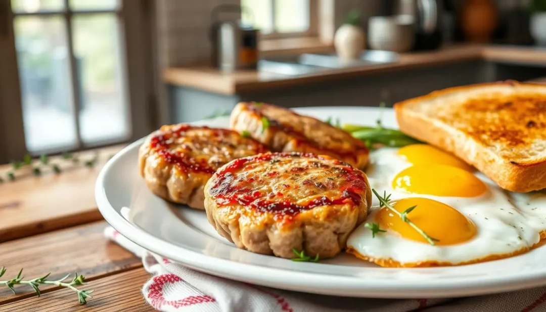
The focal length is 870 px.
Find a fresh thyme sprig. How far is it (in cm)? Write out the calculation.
Location: (403, 215)
Opposite edges: (372, 189), (435, 241)
Apparent span = √((435 - 372)² + (241 - 189)²) = 82 px
Actual span ≈ 3.9 cm
Distance from the camera = focal length × actual span / apparent span = 870 × 3.9 / 82 = 41.4 cm
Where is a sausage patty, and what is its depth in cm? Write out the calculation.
Location: (288, 203)
Opposite edges: (205, 202), (370, 203)
Apparent span = √((370 - 205)² + (203 - 202)²) = 165 px
Actual span ≈ 7.9 cm
Distance from the camera = focal length × actual span / apparent span = 870 × 7.9 / 165 = 41.7 cm
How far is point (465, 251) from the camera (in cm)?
40.6
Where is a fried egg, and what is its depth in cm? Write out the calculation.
Location: (439, 213)
Opposite edges: (373, 200), (539, 231)
Apparent span = √((539 - 373)² + (231 - 200)²) = 169 px
Actual span ≈ 8.3 cm
Distance from the camera = focal length × actual span / apparent span = 870 × 8.3 / 169 = 42.7 cm
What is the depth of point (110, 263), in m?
0.46
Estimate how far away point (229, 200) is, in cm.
41.7
